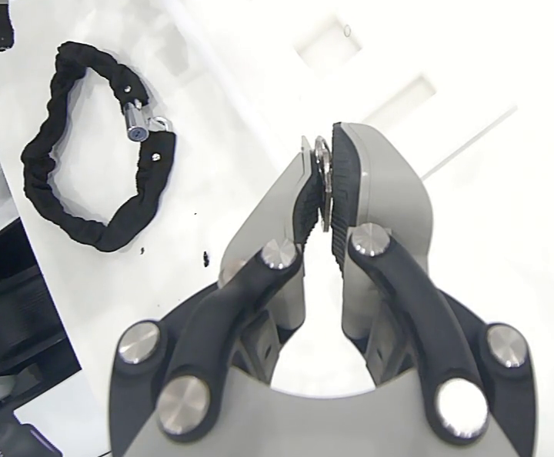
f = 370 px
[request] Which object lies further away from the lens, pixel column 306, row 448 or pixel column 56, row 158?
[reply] My answer is pixel column 56, row 158.
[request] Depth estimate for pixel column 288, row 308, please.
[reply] 91 millimeters, roughly.
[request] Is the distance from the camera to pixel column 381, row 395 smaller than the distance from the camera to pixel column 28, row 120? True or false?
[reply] True.
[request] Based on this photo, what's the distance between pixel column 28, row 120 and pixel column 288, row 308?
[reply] 502 millimeters or so.
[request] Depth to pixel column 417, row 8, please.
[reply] 277 millimeters.
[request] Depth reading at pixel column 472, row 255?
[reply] Somewhere near 304 millimeters.
